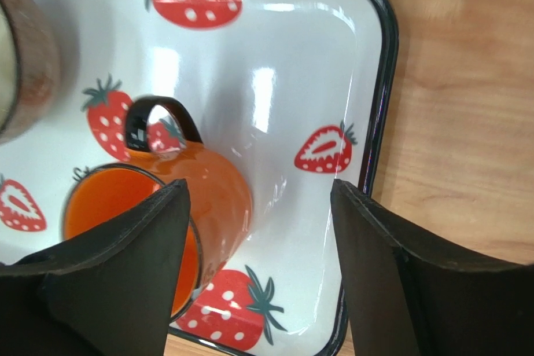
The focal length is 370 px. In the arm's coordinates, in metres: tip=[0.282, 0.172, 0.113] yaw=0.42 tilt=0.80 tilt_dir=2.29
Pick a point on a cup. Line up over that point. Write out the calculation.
Cup: pixel (216, 191)
Spot straight below the gripper: (305, 153)
Error right in the picture: about -0.042 m
Error up in the picture: about -0.016 m
Picture right, in the arm's axes = (cos(yaw), sin(yaw)) = (cos(0.42), sin(0.42)) = (0.913, 0.408)
Picture up, in the arm's axes = (-sin(yaw), cos(yaw)) = (-0.408, 0.913)
Move = error right * picture right + error up * picture up = -0.042 * (0.913, 0.408) + (-0.016) * (-0.408, 0.913) = (-0.032, -0.032) m
Target = tip + move = (0.282, 0.172) + (-0.032, -0.032) = (0.250, 0.140) m
Distance to move = sqrt((-0.032)^2 + (-0.032)^2) = 0.045 m
Lined up before moving (within 0.02 m)? 0.045 >= 0.02, so no
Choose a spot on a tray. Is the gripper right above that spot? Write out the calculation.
Tray: pixel (364, 52)
Spot straight below the gripper: (305, 153)
Error right in the picture: about 0.036 m
Error up in the picture: about 0.063 m
Picture right, in the arm's axes = (cos(yaw), sin(yaw)) = (cos(0.42), sin(0.42)) = (0.913, 0.408)
Picture up, in the arm's axes = (-sin(yaw), cos(yaw)) = (-0.408, 0.913)
Move = error right * picture right + error up * picture up = 0.036 * (0.913, 0.408) + 0.063 * (-0.408, 0.913) = (0.007, 0.072) m
Target = tip + move = (0.282, 0.172) + (0.007, 0.072) = (0.289, 0.244) m
Distance to move = sqrt(0.007^2 + 0.072^2) = 0.072 m
Lined up (within 0.02 m)? 0.072 >= 0.02, so no
